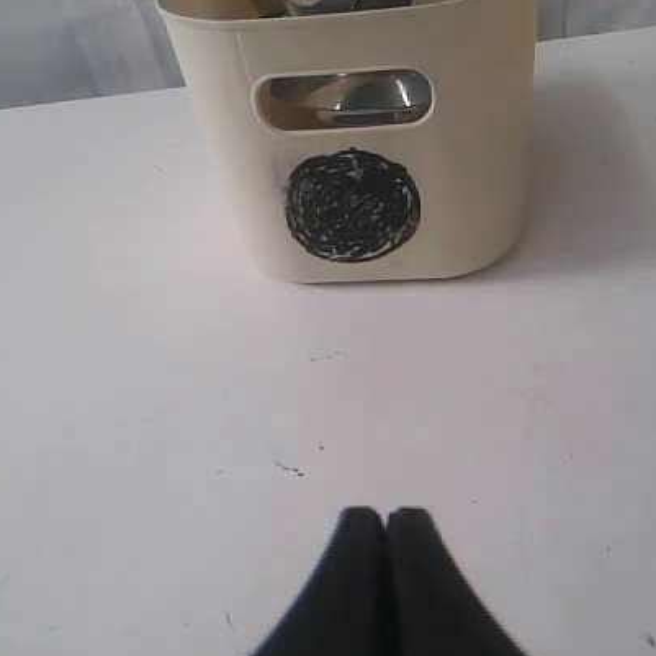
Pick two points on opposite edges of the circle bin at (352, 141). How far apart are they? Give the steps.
Real span: about 15.1 cm
Opposite edges: (213, 139), (527, 139)
Span in pixels = 527 - 213 = 314 px
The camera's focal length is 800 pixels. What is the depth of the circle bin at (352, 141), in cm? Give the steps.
Depth = focal length * real span / span in pixels = 800 * 15.1 / 314 = 38.5 cm
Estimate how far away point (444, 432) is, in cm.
33.9
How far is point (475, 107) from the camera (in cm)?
35.5
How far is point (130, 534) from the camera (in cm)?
31.4
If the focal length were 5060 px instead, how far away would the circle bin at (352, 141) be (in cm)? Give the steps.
Depth = focal length * real span / span in pixels = 5060 * 15.1 / 314 = 243.3 cm
